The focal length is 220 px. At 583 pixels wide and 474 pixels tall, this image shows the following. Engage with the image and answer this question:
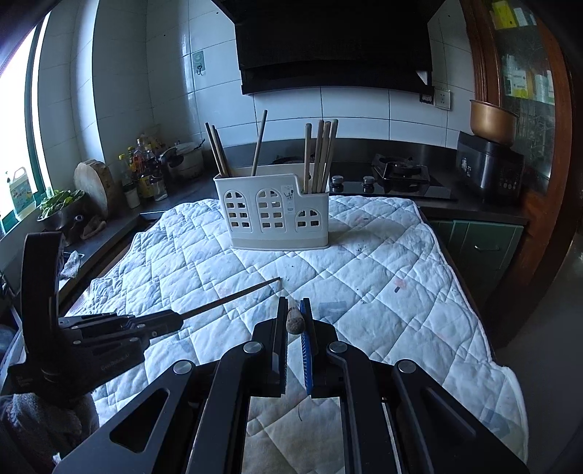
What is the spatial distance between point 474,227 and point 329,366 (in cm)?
78.4

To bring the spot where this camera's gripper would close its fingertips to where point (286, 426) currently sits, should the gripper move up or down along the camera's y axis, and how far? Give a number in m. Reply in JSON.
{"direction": "down", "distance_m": 0.136}

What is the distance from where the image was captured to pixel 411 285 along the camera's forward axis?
11.93 inches

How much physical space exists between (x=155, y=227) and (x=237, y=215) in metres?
0.329

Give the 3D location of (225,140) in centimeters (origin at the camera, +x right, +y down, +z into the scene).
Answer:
(-35.0, -57.2, 106.5)

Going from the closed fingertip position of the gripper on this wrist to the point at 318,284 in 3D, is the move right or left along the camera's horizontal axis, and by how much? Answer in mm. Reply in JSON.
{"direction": "right", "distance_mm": 41}

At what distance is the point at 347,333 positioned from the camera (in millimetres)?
256

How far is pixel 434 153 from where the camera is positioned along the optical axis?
0.889 meters

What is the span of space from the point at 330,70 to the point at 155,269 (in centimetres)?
99.4

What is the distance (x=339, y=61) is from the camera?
710mm

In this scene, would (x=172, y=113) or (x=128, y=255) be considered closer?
(x=128, y=255)

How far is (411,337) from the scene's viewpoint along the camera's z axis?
0.762ft

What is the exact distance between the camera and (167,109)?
0.971 metres

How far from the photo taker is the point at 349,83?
29.90 inches

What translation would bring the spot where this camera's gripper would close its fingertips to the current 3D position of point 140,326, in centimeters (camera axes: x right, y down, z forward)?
(-12.9, 3.1, 2.3)

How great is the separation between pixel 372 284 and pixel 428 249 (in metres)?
0.156

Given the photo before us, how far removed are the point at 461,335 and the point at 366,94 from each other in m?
1.042

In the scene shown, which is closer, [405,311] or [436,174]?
[405,311]

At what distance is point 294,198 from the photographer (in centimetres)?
35.3

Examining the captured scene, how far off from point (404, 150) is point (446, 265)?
83.6 centimetres

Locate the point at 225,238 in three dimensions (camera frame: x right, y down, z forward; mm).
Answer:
(-139, -21, 466)

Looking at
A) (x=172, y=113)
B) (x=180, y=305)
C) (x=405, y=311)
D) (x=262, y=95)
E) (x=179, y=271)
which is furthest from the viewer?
(x=172, y=113)

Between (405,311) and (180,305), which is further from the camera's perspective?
(180,305)

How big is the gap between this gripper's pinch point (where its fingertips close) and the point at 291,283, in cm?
20.9

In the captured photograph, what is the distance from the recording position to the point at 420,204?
585 mm

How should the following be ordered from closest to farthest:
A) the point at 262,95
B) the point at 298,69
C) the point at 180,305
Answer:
the point at 180,305 < the point at 298,69 < the point at 262,95

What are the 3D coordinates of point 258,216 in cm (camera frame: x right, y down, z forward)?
(-5.4, -5.5, 37.9)
